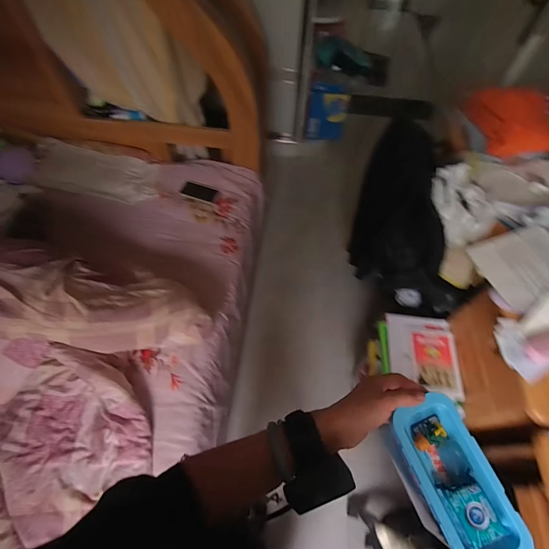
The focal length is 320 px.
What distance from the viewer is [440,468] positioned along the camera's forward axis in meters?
0.375

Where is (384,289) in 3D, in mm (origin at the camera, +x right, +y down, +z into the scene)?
(453, 63, 1303)

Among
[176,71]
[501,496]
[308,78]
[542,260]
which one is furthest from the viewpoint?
[308,78]

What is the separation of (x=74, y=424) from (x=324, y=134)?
191.5 centimetres

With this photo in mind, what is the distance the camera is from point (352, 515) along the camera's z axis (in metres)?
1.145

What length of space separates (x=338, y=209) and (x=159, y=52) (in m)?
1.065

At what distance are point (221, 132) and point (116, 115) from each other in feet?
1.552

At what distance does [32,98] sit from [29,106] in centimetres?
3.5

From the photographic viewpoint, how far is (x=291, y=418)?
368mm

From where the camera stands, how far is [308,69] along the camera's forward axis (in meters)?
1.706

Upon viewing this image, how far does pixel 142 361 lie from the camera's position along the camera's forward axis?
1.001 meters

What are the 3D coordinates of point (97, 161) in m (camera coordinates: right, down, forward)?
(-0.776, -0.494, 1.379)

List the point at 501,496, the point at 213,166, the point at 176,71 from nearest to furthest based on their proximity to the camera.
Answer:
the point at 501,496 < the point at 176,71 < the point at 213,166

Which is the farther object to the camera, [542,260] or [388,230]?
[388,230]

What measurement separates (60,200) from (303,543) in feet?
5.385

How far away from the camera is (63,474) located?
2.723 feet

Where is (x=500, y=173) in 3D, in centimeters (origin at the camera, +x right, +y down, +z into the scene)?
(74.8, -33.4, 104.3)

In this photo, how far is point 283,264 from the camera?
5.508ft

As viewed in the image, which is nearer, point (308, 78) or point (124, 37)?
point (124, 37)

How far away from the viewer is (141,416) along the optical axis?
0.877 metres

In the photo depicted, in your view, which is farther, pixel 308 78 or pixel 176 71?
pixel 308 78

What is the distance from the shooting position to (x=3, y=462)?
2.698 ft

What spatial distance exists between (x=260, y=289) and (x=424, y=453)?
4.144 feet
